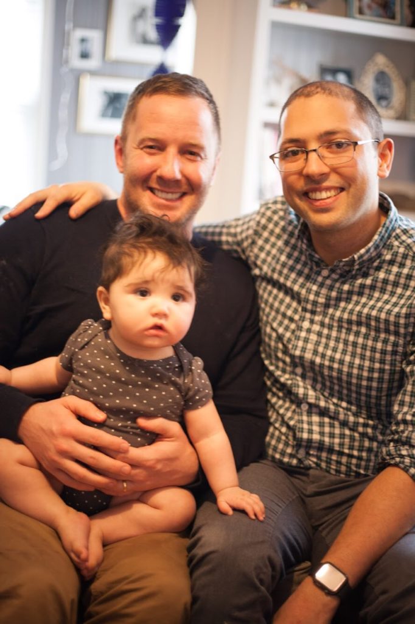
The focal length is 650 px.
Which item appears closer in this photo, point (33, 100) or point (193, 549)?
point (193, 549)

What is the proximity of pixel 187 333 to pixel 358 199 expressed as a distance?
590 mm

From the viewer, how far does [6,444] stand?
5.07 feet

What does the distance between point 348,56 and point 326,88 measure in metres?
1.45

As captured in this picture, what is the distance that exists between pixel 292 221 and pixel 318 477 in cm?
75

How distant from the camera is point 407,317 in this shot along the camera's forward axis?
1.67 meters

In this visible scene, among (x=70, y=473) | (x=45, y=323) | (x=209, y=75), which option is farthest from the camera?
(x=209, y=75)

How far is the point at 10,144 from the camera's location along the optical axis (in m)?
3.30

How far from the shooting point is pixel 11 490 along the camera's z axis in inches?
58.7

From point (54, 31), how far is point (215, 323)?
219cm

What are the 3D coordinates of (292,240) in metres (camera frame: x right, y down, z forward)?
(0.25, -0.21, 1.94)

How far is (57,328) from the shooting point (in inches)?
68.6

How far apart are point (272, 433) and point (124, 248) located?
729 mm

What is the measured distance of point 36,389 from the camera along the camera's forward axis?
1.67 metres

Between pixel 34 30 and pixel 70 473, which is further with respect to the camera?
pixel 34 30

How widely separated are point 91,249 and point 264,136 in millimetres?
1402

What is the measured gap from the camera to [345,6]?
9.75ft

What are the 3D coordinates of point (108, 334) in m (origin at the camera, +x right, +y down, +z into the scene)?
(-0.24, 0.05, 1.56)

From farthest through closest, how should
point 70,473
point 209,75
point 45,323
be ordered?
point 209,75 → point 45,323 → point 70,473

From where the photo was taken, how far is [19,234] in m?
1.79

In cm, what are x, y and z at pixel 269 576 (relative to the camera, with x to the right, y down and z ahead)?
(14, 58, 144)

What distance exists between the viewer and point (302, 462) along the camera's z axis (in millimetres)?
1801
